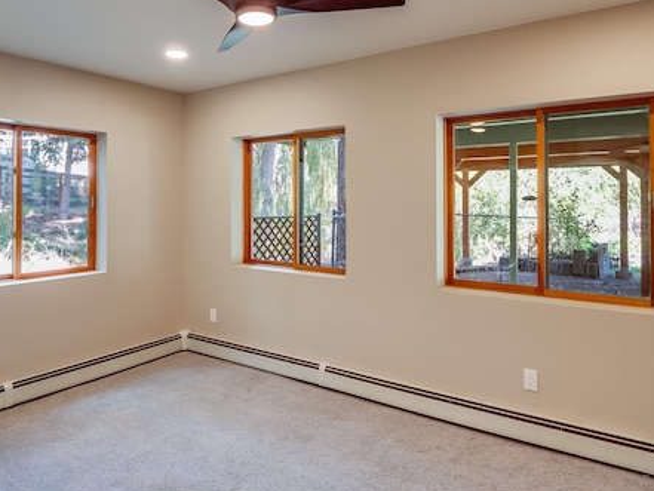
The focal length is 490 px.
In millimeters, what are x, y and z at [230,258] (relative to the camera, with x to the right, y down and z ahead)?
(-868, 110, 4339)

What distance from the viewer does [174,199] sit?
14.9 feet

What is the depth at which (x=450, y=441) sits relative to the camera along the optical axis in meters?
2.99

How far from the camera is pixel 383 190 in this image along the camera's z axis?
3439 millimetres

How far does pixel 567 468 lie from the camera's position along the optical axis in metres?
2.72

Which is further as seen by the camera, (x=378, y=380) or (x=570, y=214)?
(x=378, y=380)

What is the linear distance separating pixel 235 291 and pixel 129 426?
4.91ft

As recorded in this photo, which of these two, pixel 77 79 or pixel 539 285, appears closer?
pixel 539 285

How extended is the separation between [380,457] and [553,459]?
0.94 meters

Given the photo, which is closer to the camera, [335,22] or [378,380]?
[335,22]

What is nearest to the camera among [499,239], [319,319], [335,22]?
[335,22]

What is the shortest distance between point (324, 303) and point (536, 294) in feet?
4.93

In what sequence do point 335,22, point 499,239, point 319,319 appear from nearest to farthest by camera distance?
1. point 335,22
2. point 499,239
3. point 319,319

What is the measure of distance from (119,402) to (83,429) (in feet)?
1.34

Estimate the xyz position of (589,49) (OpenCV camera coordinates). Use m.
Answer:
(1.45, -1.09, 2.66)

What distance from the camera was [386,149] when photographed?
134 inches

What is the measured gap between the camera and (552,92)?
2788mm

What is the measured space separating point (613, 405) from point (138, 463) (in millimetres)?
2561

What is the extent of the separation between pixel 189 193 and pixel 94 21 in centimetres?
208

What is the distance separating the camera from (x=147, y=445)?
2.84 meters

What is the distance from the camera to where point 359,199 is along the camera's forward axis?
3.56 metres

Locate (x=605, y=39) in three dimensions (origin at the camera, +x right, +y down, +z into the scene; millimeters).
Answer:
(1515, -1126, 2615)

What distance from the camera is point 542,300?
9.75 feet
